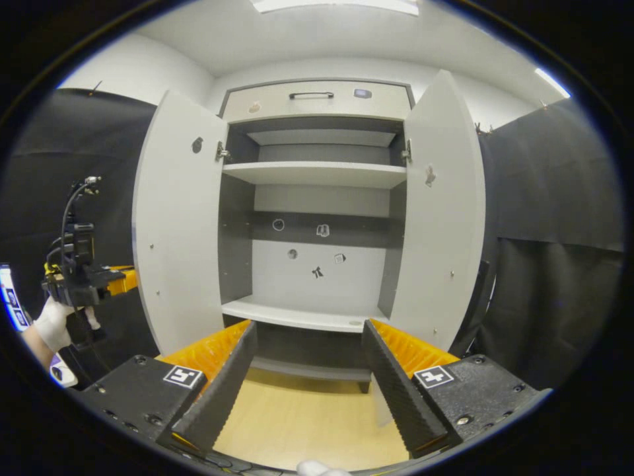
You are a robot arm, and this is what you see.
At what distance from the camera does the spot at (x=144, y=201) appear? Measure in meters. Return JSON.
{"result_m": 0.276}
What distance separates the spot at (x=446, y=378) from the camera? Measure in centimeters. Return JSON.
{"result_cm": 5.7}
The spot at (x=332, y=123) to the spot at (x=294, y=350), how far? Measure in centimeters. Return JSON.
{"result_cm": 81.7}
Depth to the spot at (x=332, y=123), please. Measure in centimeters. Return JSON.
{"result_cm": 52.5}
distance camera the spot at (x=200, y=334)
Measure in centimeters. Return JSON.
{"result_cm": 45.1}
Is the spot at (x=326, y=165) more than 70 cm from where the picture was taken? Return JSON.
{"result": false}
